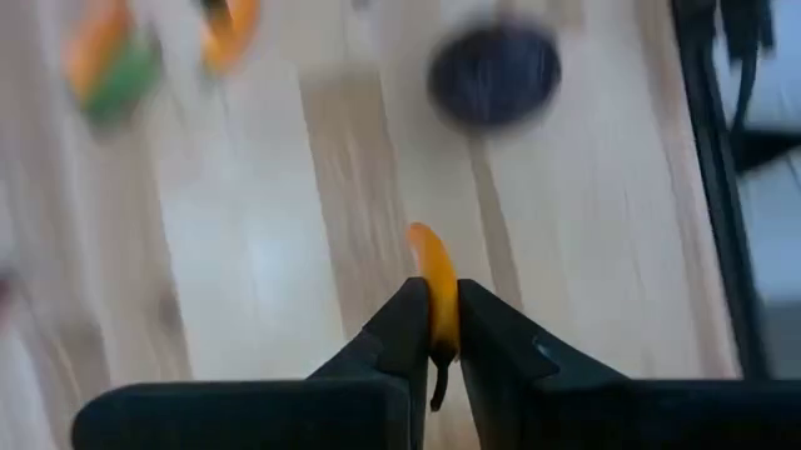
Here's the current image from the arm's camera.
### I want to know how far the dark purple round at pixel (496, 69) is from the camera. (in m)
~0.185 meters

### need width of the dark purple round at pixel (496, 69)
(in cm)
~6.0 centimeters

